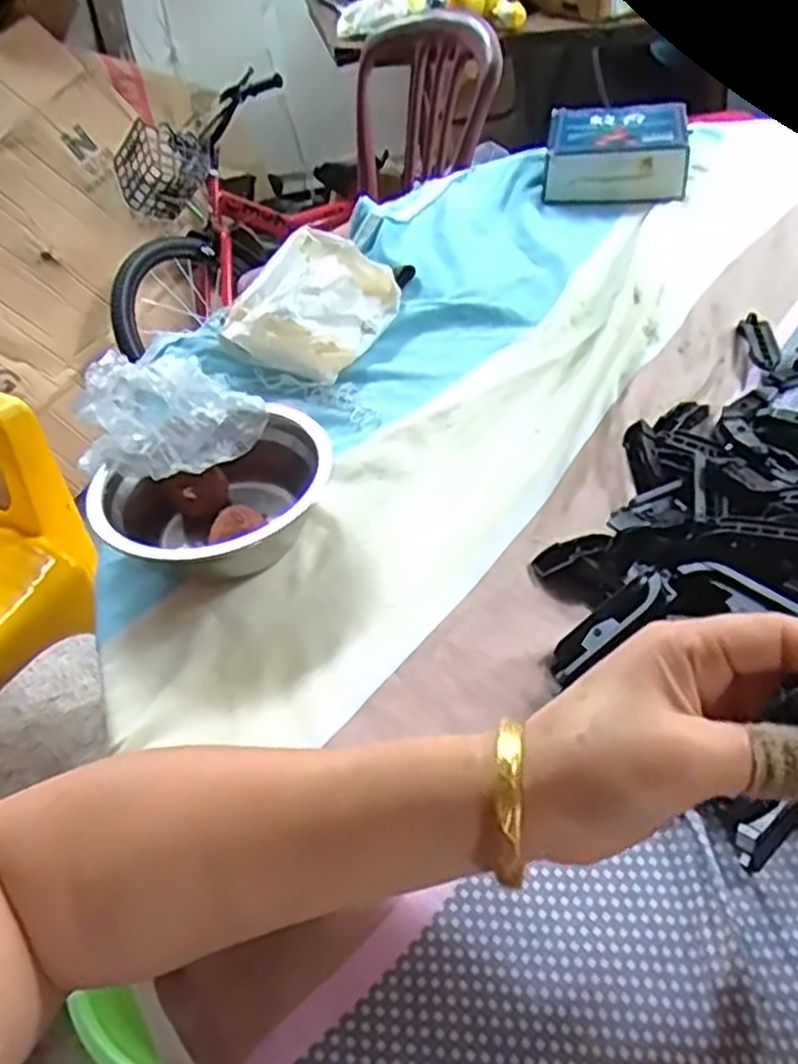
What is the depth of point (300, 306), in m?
0.585
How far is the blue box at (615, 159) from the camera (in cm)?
81.7
